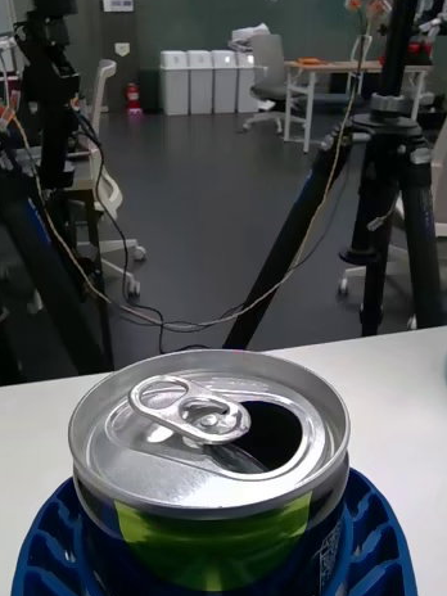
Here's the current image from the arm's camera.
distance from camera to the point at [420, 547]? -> approx. 269 mm
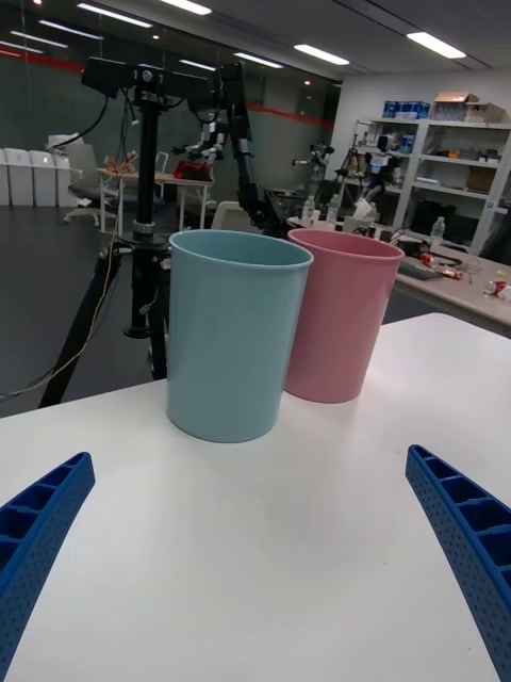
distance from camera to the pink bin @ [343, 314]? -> approx. 555 mm
